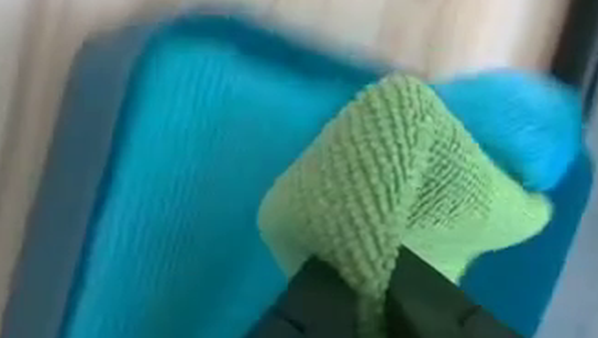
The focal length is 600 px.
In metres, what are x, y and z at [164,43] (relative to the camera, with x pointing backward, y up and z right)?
(-0.120, 0.026, -0.028)

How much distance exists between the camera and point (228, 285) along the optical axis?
0.480ft

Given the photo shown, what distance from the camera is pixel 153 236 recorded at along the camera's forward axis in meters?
0.132

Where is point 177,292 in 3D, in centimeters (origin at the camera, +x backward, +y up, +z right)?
(-13.9, -2.9, -2.9)

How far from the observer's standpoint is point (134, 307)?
0.134 metres

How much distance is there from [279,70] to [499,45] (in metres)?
0.172

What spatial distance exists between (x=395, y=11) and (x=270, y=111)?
11.7 centimetres

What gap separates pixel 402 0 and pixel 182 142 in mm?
141

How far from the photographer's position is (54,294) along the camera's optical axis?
5.38 inches

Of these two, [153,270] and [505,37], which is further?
[505,37]

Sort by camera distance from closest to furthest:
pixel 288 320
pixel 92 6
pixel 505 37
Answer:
pixel 288 320, pixel 92 6, pixel 505 37

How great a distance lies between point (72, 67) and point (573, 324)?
97.38 inches

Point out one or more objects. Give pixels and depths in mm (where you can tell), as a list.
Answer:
- blue towel (177, 188): 131 mm
- lime green microfiber towel (408, 195)

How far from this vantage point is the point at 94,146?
13.1 centimetres

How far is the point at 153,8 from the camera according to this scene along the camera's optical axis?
18.1cm

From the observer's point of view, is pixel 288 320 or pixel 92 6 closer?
pixel 288 320

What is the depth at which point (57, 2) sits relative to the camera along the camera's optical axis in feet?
0.544

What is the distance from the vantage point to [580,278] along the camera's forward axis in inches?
87.60
